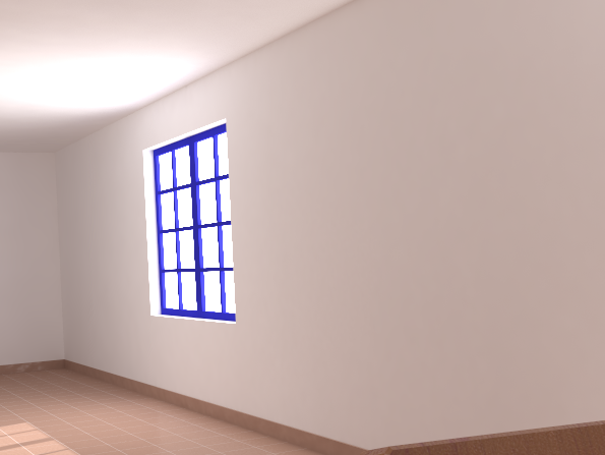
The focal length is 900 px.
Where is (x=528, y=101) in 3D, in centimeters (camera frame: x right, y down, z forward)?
(92, -51, 375)

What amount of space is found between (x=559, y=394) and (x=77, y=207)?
695 cm

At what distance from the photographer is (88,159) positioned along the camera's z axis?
9193 millimetres

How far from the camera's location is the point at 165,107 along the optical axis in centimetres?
729

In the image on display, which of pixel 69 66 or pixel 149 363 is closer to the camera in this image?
pixel 69 66

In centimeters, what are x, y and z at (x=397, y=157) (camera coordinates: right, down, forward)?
(47, -35, 455)

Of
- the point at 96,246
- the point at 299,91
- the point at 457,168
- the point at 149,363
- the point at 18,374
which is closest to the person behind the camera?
the point at 457,168

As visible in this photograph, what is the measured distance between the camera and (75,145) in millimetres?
9602

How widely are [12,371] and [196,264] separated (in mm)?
4051

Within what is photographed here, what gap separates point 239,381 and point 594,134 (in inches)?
136

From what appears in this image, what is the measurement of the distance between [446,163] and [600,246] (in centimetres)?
97

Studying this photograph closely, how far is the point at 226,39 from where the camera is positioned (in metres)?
5.51

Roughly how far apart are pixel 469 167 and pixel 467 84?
1.20 ft

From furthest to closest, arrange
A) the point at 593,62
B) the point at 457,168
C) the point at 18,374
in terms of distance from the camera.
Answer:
the point at 18,374 → the point at 457,168 → the point at 593,62

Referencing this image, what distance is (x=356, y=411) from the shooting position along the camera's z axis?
494 cm

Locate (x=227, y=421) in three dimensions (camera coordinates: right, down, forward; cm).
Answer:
(-54, 139, 639)

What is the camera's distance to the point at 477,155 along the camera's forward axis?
4.03 m

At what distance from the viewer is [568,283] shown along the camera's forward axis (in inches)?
141

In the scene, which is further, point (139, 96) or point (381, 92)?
point (139, 96)

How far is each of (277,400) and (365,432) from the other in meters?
1.01

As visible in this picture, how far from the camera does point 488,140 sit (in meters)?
3.96

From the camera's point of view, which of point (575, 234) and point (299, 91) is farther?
point (299, 91)

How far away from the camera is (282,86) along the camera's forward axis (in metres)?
5.57
